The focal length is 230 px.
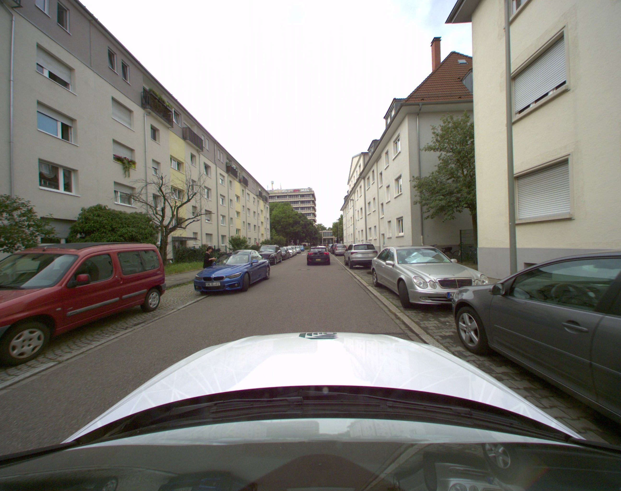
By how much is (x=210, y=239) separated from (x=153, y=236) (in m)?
15.1

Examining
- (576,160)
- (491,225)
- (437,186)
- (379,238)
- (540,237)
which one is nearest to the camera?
(576,160)

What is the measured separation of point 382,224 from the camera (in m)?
23.2

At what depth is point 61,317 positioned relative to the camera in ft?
12.6

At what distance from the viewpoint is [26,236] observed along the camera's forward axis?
7625 millimetres

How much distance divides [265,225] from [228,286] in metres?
49.6

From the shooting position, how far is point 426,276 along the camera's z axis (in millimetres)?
5088

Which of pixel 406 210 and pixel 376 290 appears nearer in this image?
pixel 376 290

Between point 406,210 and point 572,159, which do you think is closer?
point 572,159

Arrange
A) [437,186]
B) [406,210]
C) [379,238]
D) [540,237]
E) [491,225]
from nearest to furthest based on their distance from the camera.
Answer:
1. [540,237]
2. [491,225]
3. [437,186]
4. [406,210]
5. [379,238]

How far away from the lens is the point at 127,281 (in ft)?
17.1

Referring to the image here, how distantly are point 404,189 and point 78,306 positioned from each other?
671 inches

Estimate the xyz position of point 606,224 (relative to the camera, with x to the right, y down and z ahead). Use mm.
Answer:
(6224, -409, 4953)

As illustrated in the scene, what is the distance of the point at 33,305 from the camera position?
3.45 metres

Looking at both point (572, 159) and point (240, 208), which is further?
point (240, 208)

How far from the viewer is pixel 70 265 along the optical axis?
507 centimetres

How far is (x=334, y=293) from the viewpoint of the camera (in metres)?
7.38

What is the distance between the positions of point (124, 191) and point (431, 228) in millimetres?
21107

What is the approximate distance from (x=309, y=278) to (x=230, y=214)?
27388 mm

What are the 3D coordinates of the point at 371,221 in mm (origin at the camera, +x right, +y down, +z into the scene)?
(6678, -2612, 27291)

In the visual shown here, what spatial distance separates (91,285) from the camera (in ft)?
14.4

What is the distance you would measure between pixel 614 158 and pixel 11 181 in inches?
785

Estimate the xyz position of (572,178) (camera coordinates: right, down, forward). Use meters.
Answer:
(6.21, -1.56, 5.61)
